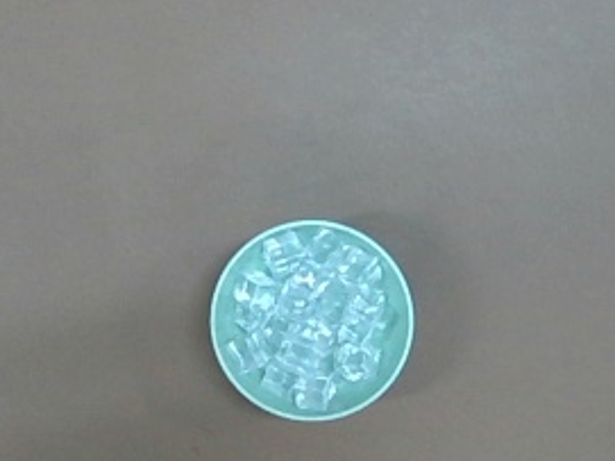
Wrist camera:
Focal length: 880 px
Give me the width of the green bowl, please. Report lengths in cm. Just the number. 13.2
